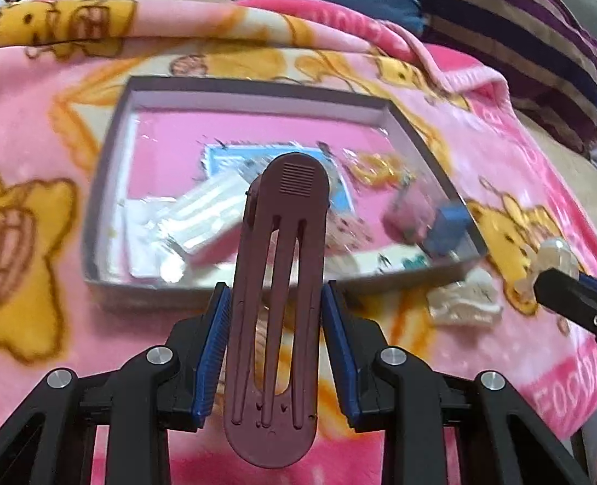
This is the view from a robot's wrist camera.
From where the camera is, is the point at (494, 43) the more distant one compared to the grey tray at (252, 89)?
[1] Yes
[2] No
Answer: 1
Give me the range from the camera to the long maroon hair clip at (277, 301).
[1] 4.5 inches
[2] 2.2 inches
Answer: 1
i need the depth for the striped pillow at (516, 33)
[1] 19.9 inches
[2] 168.2 inches
[3] 40.5 inches
[4] 82.6 inches
Answer: 1
In this picture, how far from the camera is the pearl clip at (555, 258)?
[1] 5.3 inches
[2] 21.7 inches
[3] 2.6 inches
[4] 10.8 inches
Answer: 1
what depth is the point at (500, 128) at
[1] 32.1 inches
[2] 20.5 inches
[3] 8.4 inches
[4] 13.2 inches
Answer: 2
